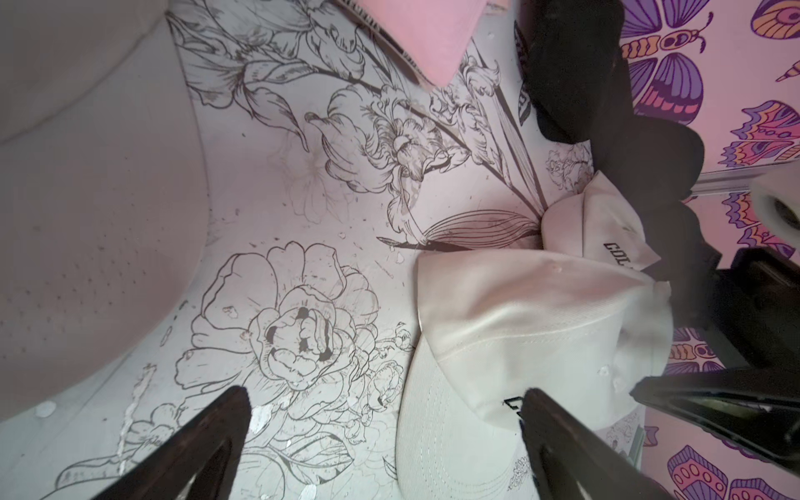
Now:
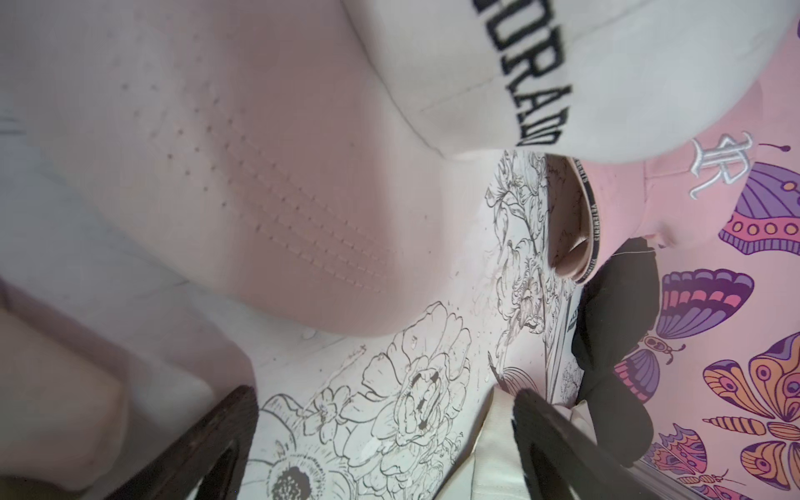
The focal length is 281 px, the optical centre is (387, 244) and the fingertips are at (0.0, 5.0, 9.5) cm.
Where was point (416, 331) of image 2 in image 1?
[222, 301]
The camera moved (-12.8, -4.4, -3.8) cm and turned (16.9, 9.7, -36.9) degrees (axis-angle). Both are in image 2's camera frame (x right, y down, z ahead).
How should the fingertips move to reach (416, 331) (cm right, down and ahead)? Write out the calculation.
Same point in image 1: (222, 301)
Lens distortion: small
Without the rotation = (222, 301) rotated by (-16.9, -9.7, 36.9) degrees = (112, 248)
Parallax in x = 112 - 416 = -304 px
Pixels from centre = 112 - 387 = -275 px
Depth = (focal length * move right - pixels from centre * move ahead) / parallax = (281 * (-12.8) - (-275) * (-3.8)) / (-304) = (-3596.8 - 1045) / (-304) = -4641.8 / (-304) = 15.3 cm
Right of the camera ≈ 1.6 cm
Down from the camera ≈ 4.4 cm
From the fingertips = (right, down, depth) - fingertips = (1.6, 4.4, 15.3) - (0.0, 5.0, 9.5) = (1.6, -0.6, 5.8) cm
Is that point where the fingertips would close? no
